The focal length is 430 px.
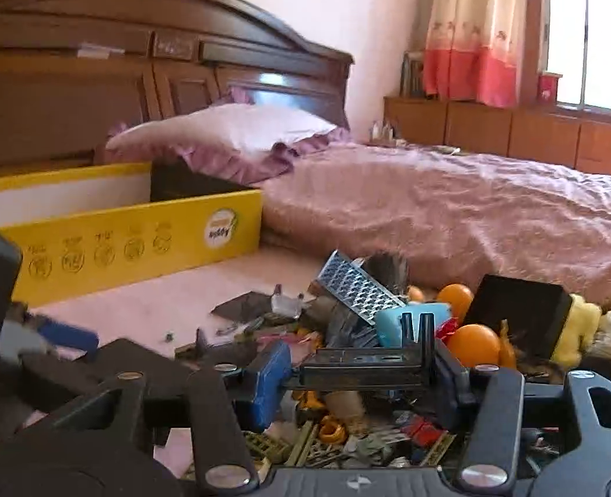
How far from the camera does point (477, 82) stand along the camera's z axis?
2.324m

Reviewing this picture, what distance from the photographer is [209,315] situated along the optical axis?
1.451 feet

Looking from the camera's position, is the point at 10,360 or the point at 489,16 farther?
the point at 489,16

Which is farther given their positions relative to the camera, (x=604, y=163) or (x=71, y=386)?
(x=604, y=163)

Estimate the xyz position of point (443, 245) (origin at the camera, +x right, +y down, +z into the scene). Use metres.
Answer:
(0.172, -0.004, 0.524)

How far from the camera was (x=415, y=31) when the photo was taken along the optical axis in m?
2.669

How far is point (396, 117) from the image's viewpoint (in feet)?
8.396

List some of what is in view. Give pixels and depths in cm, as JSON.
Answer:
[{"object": "frilled purple pillow", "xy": [232, 136], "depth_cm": 81.3}, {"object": "rumpled quilt", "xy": [524, 224], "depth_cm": 51.4}, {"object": "pink bedspread", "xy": [232, 288], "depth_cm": 52.0}, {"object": "yellow plush toy", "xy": [582, 329], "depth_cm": 32.7}, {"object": "dark wooden headboard", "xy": [116, 78], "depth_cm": 111.9}]

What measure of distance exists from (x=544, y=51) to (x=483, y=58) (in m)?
0.493

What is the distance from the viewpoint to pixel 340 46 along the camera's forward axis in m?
2.132

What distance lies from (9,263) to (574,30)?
306.9cm

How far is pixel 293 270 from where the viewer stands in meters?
0.586

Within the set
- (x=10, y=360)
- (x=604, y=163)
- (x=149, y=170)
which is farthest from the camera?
(x=604, y=163)

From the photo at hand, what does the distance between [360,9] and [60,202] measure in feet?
6.852

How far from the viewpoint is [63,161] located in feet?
3.276

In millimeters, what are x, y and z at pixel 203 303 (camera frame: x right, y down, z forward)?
(-113, 60, 467)

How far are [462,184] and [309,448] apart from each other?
497 mm

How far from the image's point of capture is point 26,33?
2.986 ft
